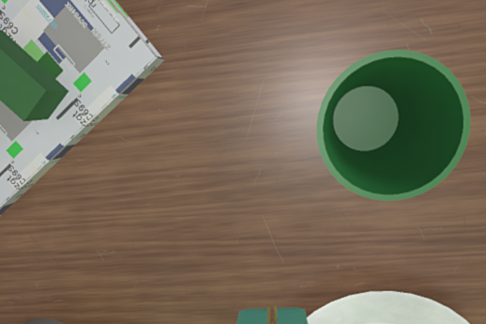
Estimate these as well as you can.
Q1. How far is the block from my fingertips? In mm, please. Leave out the unit.
A1. 239

Q2. By how much, and which way, is the cup seen at (393, 125) off to the side of the gripper? In mm, please. Leave out the unit. Use signs: + is left.
A2. -86

Q3. sideways move needed to align with the book? In mm, please. Leave out the unit. Use signs: + is left.
A3. 133

Q4. How far forward must the end effector still travel before its fingertips come level with the book? In mm, please. Leave out the unit.
A4. 205

Q5. Need depth of the cup seen at (393, 125) from the camera. In mm, please. Leave out the unit.
A5. 258

